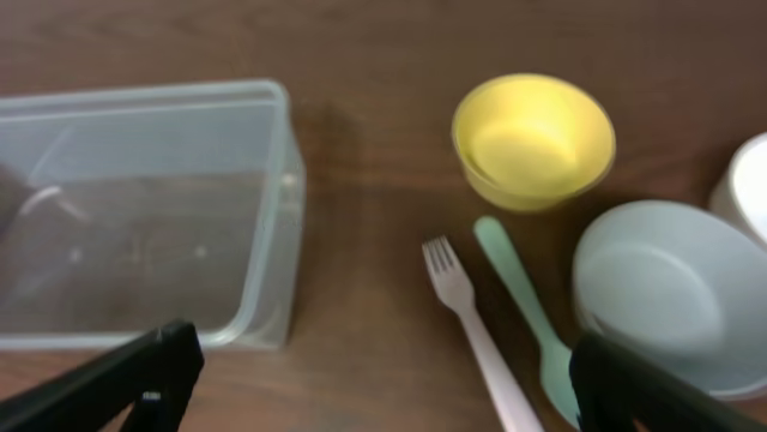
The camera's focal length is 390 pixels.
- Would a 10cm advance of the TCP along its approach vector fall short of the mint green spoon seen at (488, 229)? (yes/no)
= Yes
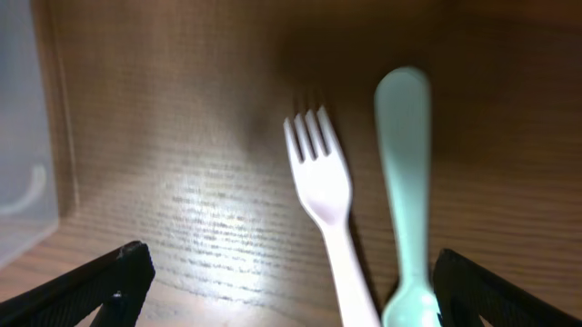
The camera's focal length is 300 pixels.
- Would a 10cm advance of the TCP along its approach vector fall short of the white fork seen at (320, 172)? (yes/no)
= No
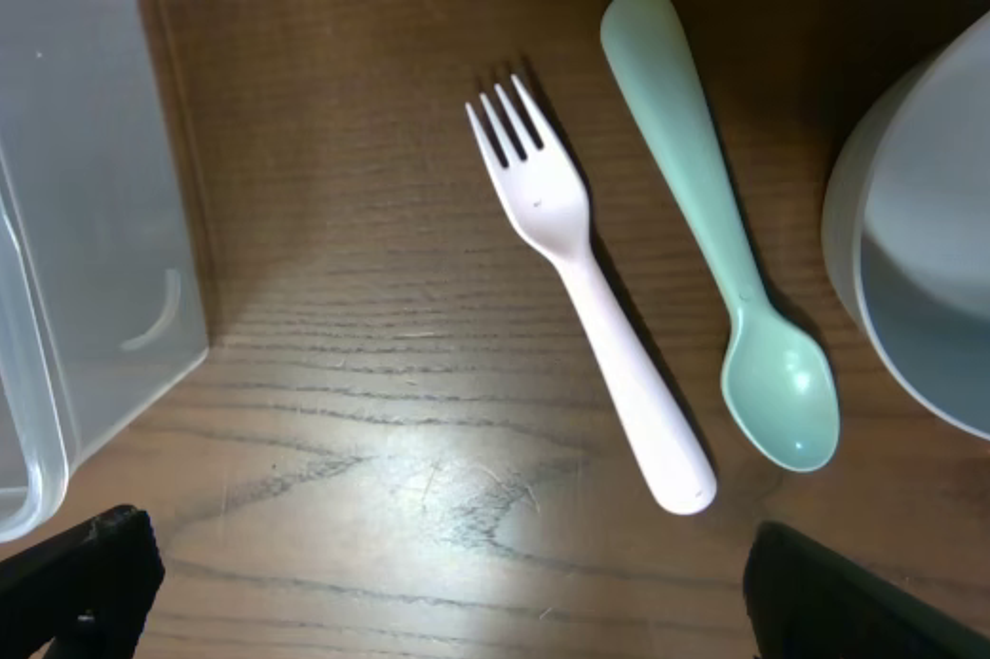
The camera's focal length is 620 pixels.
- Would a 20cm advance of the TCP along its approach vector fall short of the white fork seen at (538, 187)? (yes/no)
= No
